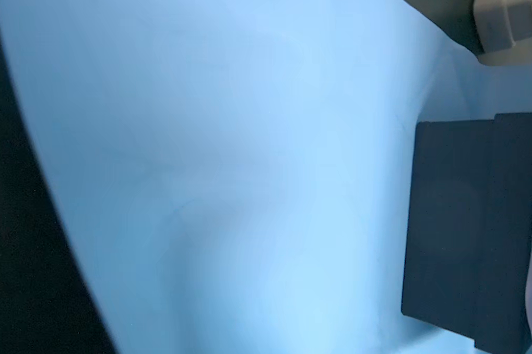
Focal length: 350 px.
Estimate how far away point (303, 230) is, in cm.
15.0
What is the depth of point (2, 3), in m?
0.078
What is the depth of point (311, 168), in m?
0.149
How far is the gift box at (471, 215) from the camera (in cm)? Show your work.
Real size ~ 12.0 cm
Edge pixels: (465, 336), (476, 120)
Apparent size = sqrt((476 - 465)**2 + (336 - 120)**2) = 216 px
Depth = focal length * real size / apparent size = 350 * 12.0 / 216 = 19.4 cm
